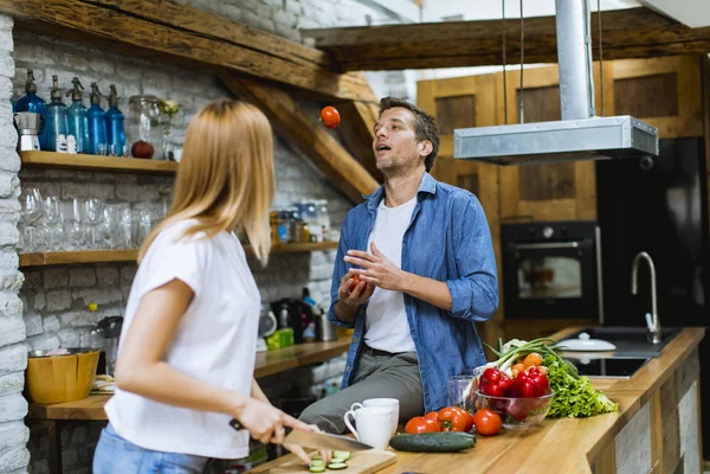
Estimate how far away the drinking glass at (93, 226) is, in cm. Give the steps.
Opposite edges: (93, 197), (93, 249)
Real size ≈ 25.5 cm
Size in the image = 249 - 197 = 52 px
Focal length ≈ 920 px
Distance from the camera = focal length * real size / size in the image = 920 * 25.5 / 52 = 451.2 cm
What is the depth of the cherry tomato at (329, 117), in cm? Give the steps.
Opposite edges: (330, 105), (330, 128)
Real size ≈ 10.7 cm
Size in the image = 128 - 105 = 23 px
Distance from the camera = focal length * real size / size in the image = 920 * 10.7 / 23 = 428.0 cm
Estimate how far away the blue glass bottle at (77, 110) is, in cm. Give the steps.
Opposite edges: (74, 76), (81, 153)
Real size ≈ 37.1 cm
Size in the image = sqrt((81 - 74)^2 + (153 - 76)^2) = 77 px
Distance from the camera = focal length * real size / size in the image = 920 * 37.1 / 77 = 443.3 cm
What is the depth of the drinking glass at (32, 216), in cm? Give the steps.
Opposite edges: (33, 187), (31, 251)
Real size ≈ 29.6 cm
Size in the image = sqrt((33 - 31)^2 + (251 - 187)^2) = 64 px
Distance from the camera = focal length * real size / size in the image = 920 * 29.6 / 64 = 425.5 cm
